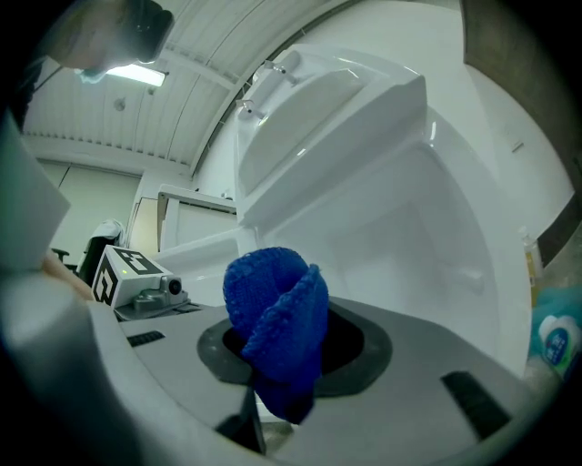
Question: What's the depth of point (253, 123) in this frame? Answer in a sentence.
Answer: The distance between the lens and point (253, 123) is 30.3 cm.

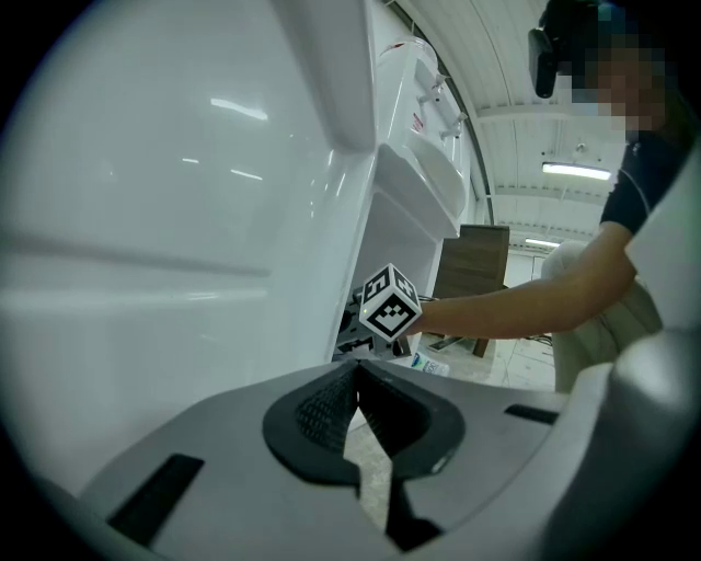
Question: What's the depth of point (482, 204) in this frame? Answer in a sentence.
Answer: The distance between the lens and point (482, 204) is 263.9 cm.

